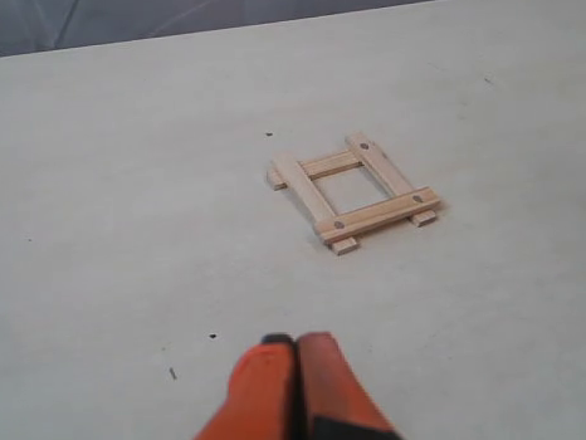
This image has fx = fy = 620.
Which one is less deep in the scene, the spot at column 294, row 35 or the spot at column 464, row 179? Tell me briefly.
The spot at column 464, row 179 is in front.
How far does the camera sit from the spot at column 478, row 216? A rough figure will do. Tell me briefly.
Somewhere near 516 mm.
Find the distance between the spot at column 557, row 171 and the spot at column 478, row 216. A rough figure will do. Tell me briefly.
Best guess: 111 mm.
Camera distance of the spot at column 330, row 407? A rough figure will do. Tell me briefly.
Close to 89 mm.
